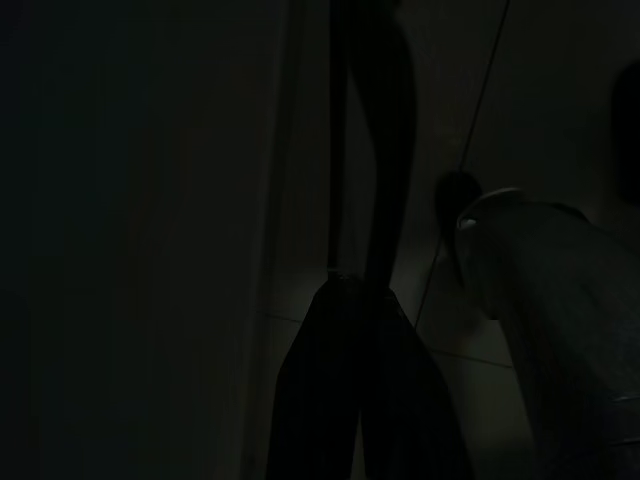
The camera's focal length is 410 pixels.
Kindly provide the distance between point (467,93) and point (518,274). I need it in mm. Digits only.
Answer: 445
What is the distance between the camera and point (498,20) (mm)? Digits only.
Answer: 538
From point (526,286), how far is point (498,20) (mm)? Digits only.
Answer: 497
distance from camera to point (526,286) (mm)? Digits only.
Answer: 176
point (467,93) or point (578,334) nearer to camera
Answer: point (578,334)
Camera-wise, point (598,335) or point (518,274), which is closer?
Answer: point (598,335)
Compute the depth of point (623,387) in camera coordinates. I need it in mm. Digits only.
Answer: 126
